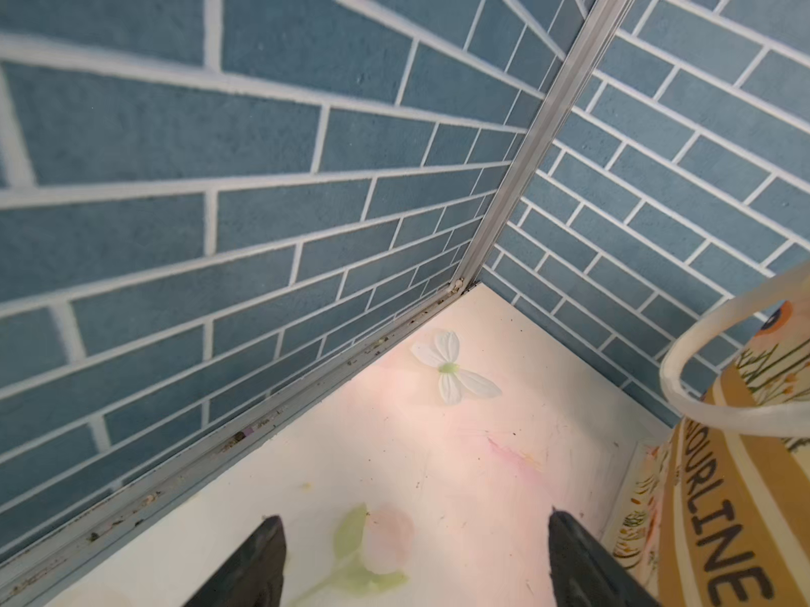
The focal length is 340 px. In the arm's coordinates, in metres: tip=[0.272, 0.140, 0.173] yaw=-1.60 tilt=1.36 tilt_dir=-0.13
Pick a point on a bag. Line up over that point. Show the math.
Bag: at (770, 513)
Going straight down, the gripper lands: below the image
Offset right in the image ≈ 0.204 m
Offset up in the image ≈ 0.035 m
Image right, in the arm's axes = (cos(yaw), sin(yaw)) = (cos(-1.60), sin(-1.60)) = (-0.029, -1.000)
Image up, in the arm's axes = (-sin(yaw), cos(yaw)) = (1.000, -0.029)
Move = offset right · image right + offset up · image up = 0.204 · (-0.029, -1.000) + 0.035 · (1.000, -0.029) = (0.029, -0.205) m
Goal = tip + move = (0.272, 0.140) + (0.029, -0.205) = (0.301, -0.065) m
Length of the move = √(0.029² + (-0.205)²) = 0.207 m
Lined up before the move (within 0.02 m)? 0.207 ≥ 0.02, so no
